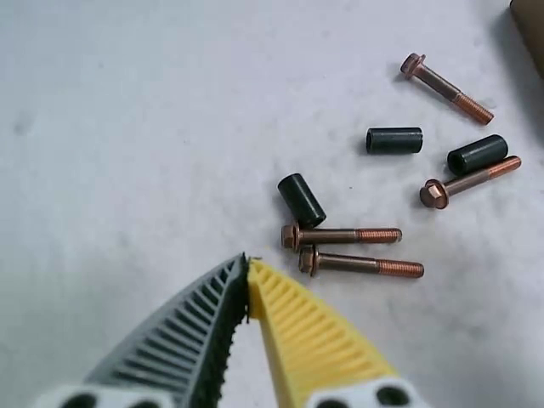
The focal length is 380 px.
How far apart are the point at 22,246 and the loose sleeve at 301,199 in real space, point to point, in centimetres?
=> around 17.6 centimetres
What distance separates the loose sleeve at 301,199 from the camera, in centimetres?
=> around 23.4 centimetres
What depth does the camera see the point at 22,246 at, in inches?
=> around 9.5 inches
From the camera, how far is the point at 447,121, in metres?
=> around 0.269 metres
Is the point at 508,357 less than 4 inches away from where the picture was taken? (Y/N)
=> N
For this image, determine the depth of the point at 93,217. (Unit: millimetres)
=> around 247 millimetres
